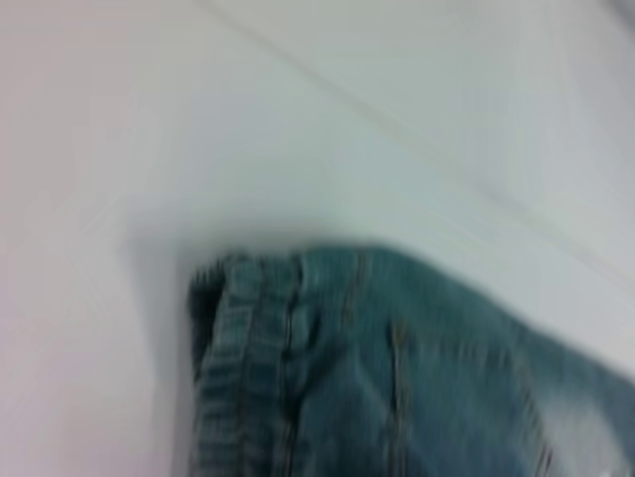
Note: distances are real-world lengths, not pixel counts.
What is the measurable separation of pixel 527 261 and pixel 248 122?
0.906 ft

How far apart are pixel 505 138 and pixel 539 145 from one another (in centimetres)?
6.9

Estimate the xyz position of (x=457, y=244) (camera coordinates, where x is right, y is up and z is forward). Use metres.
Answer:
(0.106, -0.002, 0.436)

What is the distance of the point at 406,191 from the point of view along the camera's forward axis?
16.49 inches

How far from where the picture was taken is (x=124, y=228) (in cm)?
26.1

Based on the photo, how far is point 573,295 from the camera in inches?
20.79

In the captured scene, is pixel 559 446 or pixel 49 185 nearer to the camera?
pixel 49 185

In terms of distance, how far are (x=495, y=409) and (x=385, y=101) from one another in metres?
0.23

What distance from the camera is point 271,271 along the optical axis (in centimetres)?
26.6

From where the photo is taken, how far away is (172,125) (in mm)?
303

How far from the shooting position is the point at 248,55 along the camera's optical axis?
36.5 cm

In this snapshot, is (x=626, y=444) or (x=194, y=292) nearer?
(x=194, y=292)

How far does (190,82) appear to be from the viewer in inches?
12.73

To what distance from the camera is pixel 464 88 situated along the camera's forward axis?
0.55 m

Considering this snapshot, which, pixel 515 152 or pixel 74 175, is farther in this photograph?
pixel 515 152

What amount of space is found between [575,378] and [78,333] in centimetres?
34.4

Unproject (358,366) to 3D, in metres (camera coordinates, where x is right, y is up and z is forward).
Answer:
(0.023, -0.060, 0.290)

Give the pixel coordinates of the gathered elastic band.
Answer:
(244, 368)
